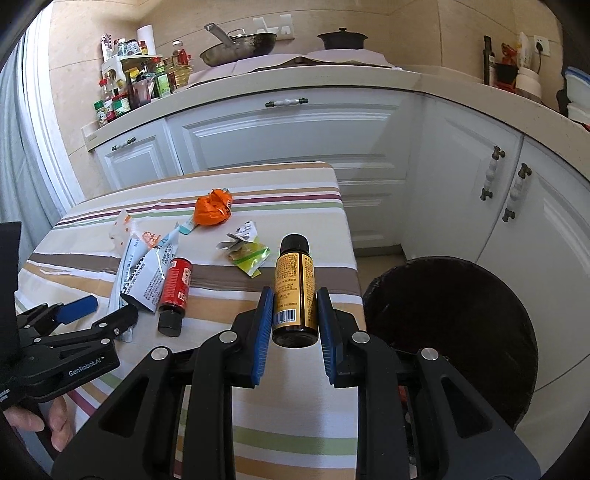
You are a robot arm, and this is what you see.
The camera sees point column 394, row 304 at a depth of 290 millimetres.
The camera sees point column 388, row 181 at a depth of 724 millimetres.
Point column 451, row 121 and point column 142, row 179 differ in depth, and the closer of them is point column 451, row 121.
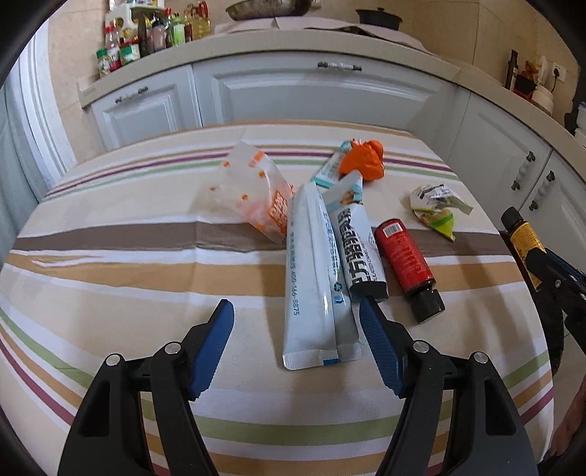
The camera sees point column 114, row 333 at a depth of 106 millimetres.
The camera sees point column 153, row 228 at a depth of 167 millimetres.
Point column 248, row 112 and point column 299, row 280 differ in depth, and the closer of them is point column 299, row 280.
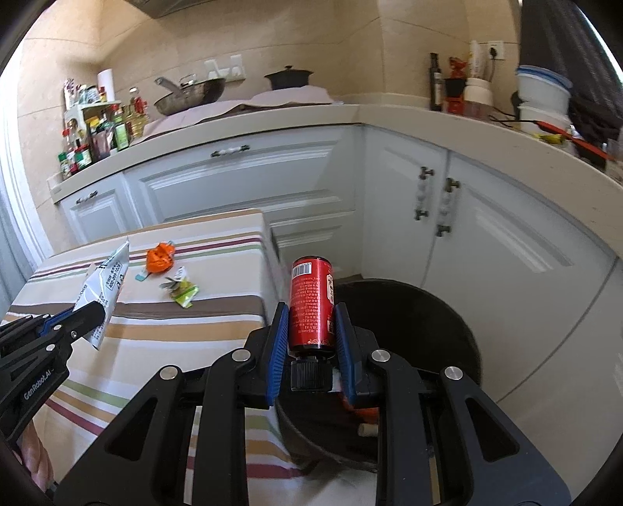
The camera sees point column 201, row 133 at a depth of 583 millimetres.
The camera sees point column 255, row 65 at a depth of 907 millimetres.
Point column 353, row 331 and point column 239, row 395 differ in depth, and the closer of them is point column 239, row 395.
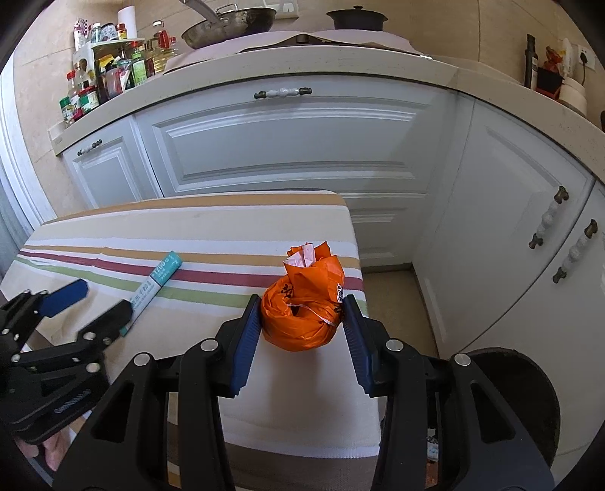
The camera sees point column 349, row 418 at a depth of 100 millimetres.
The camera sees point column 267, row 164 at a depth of 545 millimetres.
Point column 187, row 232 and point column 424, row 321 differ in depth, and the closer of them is point column 187, row 232.
